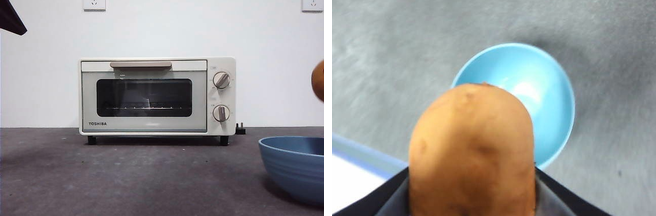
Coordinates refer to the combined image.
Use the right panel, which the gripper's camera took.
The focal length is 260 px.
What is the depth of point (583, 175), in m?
0.264
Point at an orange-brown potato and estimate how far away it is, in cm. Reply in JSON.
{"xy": [471, 169], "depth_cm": 9.2}
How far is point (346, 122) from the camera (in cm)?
40.0
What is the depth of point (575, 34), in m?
0.267
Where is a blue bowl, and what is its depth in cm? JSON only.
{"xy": [549, 99], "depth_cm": 25.8}
